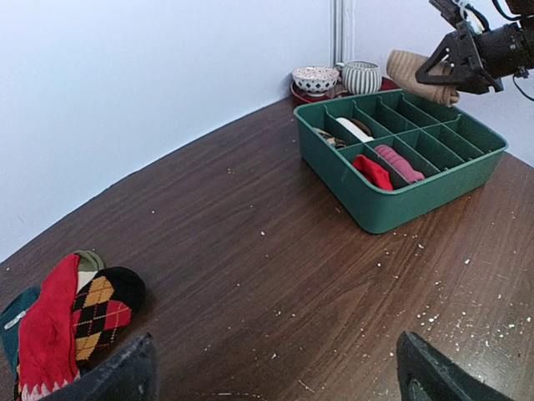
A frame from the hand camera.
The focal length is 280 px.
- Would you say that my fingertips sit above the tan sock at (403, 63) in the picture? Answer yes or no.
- No
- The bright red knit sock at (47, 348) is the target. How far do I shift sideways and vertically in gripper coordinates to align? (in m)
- 0.252 metres left, 0.142 metres down
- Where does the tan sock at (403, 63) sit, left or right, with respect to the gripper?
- Right
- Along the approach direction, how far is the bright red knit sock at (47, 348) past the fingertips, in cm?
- Roughly 6.0 centimetres
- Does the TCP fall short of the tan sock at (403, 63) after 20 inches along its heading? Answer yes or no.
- No
